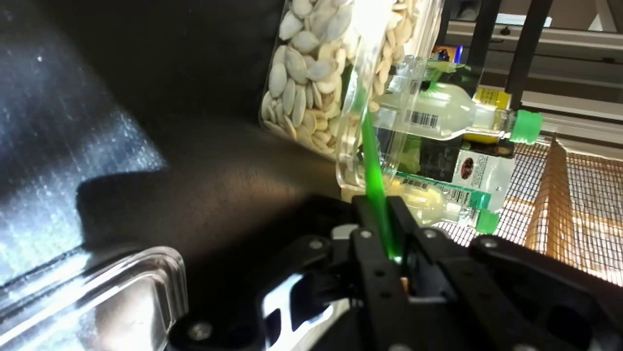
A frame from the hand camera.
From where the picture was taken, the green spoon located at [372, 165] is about 174 mm away.
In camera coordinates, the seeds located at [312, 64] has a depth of 196 mm.
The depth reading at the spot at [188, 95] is 160 mm.
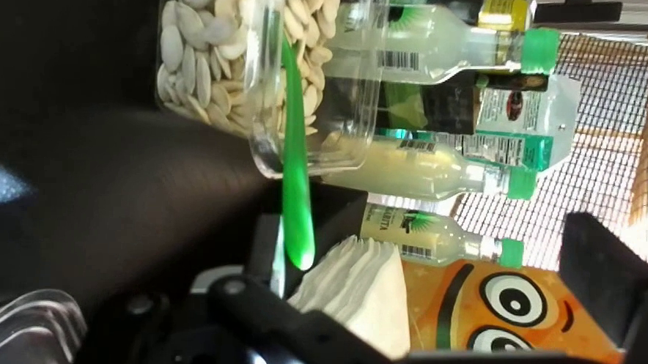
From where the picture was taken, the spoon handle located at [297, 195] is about 198 mm away.
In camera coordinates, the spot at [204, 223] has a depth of 293 mm.
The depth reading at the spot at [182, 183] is 270 mm.
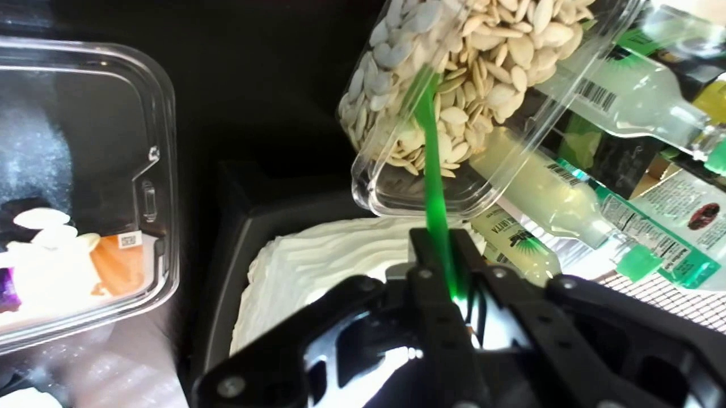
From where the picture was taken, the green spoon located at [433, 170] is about 167 mm away.
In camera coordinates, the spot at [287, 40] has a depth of 211 mm.
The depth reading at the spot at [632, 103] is 247 mm.
